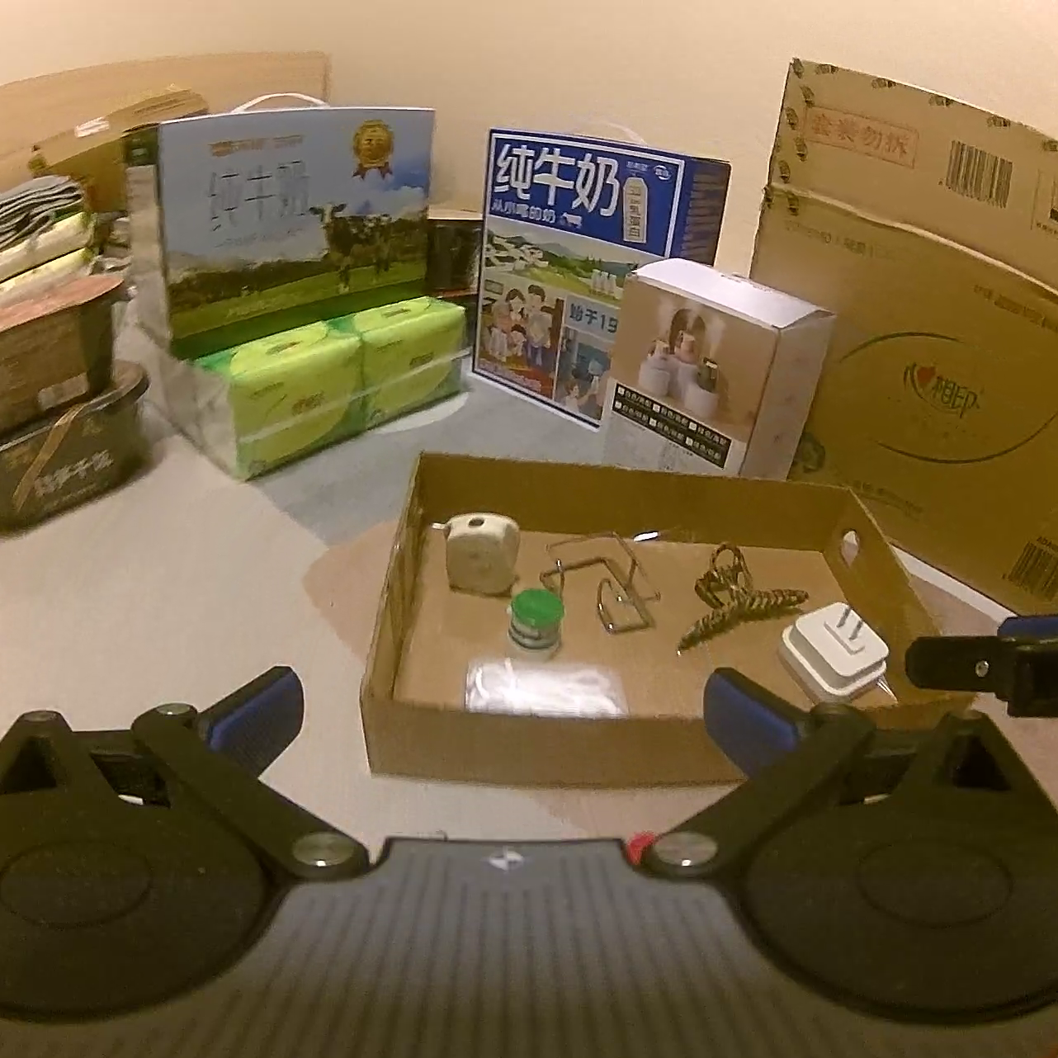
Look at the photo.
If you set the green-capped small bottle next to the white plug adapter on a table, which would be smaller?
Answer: The green-capped small bottle
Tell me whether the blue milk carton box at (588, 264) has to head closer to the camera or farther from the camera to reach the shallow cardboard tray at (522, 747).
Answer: Closer
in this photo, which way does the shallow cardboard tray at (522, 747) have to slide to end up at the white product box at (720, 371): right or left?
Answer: Right
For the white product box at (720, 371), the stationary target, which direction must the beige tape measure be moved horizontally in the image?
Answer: Right
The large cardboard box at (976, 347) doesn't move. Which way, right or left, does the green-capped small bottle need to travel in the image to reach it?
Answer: Right
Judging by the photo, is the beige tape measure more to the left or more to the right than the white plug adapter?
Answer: Left
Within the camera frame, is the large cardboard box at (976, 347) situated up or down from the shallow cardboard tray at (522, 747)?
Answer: Up
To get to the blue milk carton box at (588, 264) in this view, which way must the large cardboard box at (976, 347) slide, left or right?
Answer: Left
